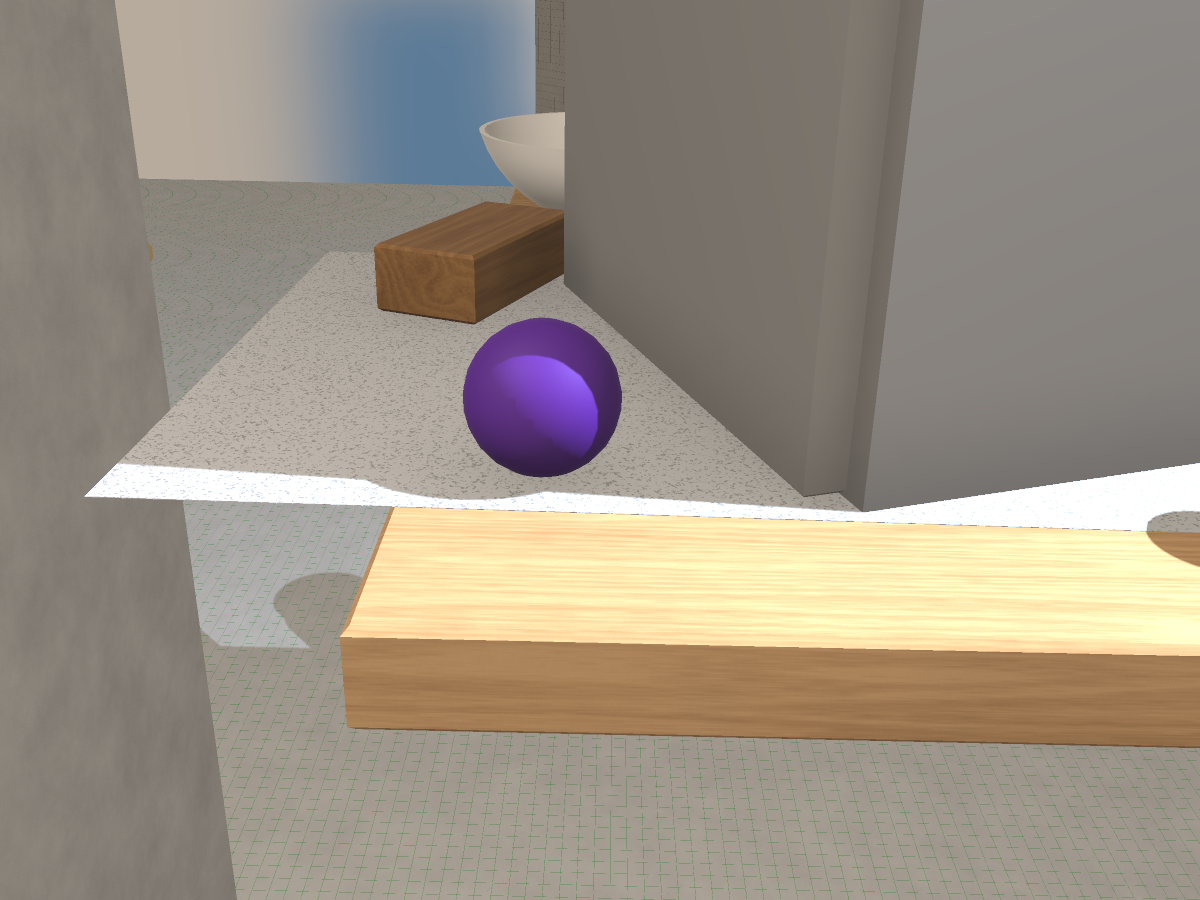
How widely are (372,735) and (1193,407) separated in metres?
1.342

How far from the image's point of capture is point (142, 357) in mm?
827

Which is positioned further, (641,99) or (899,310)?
(641,99)

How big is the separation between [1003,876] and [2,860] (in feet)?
3.541

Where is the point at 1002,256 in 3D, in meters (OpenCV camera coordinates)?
(0.109, -0.052, 0.320)

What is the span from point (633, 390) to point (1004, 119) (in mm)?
165

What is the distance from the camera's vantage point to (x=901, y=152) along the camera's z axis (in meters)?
0.300

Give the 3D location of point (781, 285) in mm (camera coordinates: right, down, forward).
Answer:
(52, -47, 339)

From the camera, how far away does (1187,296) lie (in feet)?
1.138

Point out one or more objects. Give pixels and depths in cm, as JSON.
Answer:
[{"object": "block", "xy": [470, 262], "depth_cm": 48.1}]

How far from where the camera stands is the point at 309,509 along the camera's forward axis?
7.073ft

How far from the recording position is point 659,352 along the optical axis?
1.431 feet

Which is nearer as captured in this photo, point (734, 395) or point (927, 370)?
point (927, 370)

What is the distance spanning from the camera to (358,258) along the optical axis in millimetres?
588

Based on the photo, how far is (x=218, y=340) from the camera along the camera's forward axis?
118.99 inches

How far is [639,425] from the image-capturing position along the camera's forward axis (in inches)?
15.56

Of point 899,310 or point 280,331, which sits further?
point 280,331

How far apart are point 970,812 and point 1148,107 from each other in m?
1.280
